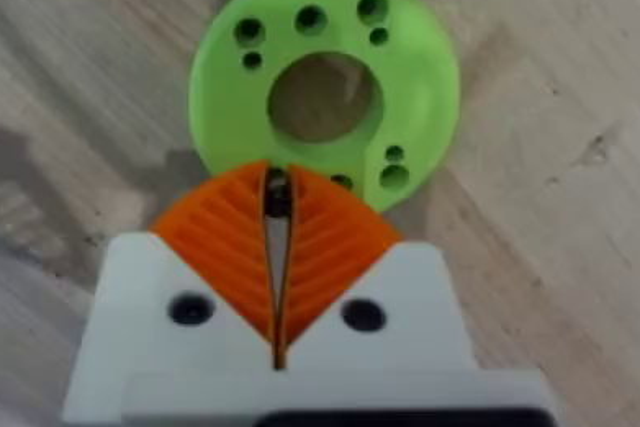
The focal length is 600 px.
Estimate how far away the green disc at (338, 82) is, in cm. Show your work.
Actual size ≈ 9.1 cm
Edge pixels: (198, 50), (456, 109)
Size in the image = √((456 − 198)² + (109 − 50)²) = 265 px
Depth = focal length × actual size ÷ size in the image = 600 × 9.1 ÷ 265 = 20.6 cm
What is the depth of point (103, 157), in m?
0.217
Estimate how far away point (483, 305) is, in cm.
24.7
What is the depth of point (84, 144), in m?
0.215
